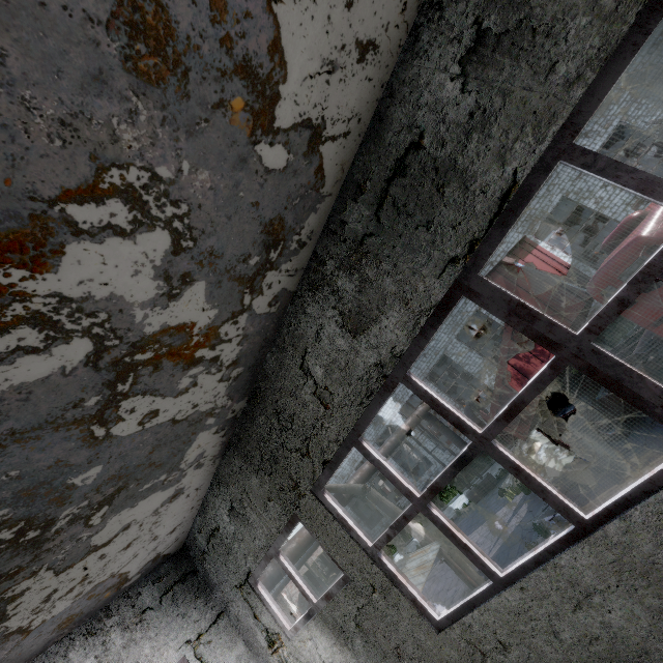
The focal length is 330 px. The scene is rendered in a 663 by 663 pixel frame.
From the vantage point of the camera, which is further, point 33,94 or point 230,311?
point 230,311

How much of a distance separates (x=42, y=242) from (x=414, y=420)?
1862cm

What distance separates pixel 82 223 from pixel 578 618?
5.78 metres

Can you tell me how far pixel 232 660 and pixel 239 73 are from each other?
10.2 meters

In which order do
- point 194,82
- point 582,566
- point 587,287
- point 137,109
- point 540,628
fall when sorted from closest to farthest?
1. point 137,109
2. point 194,82
3. point 582,566
4. point 540,628
5. point 587,287

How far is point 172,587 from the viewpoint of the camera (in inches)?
300

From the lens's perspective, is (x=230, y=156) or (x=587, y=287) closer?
(x=230, y=156)

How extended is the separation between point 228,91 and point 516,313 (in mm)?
3170

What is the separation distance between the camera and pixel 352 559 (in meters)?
5.09

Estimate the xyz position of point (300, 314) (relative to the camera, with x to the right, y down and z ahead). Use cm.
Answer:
(-44, -25, 482)

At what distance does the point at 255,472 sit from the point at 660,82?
4639cm

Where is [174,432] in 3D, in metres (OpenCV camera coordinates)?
(-2.26, 1.45, 4.77)

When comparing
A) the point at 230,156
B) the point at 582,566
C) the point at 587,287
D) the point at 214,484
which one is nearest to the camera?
the point at 230,156

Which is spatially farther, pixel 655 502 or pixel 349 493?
pixel 349 493

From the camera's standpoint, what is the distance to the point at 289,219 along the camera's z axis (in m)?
3.78

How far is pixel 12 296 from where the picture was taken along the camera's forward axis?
223 cm

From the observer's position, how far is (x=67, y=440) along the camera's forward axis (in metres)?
3.38

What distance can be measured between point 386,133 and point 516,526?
1361cm

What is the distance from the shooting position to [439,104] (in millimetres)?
3332

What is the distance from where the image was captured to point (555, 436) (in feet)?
38.3

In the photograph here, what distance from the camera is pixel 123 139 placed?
2.15 m

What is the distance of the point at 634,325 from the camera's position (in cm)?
1634

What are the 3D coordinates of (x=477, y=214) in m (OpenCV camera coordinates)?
(1.46, -1.17, 3.32)
